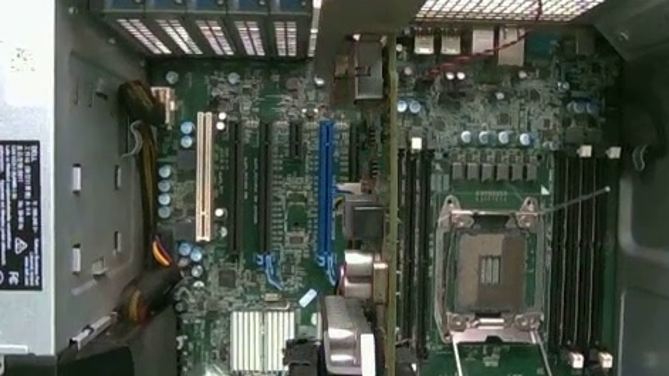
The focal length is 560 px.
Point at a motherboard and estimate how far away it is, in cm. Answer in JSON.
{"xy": [274, 185], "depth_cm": 38.5}
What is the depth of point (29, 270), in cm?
23.8
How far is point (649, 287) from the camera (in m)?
0.36
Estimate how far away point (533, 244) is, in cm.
39.2
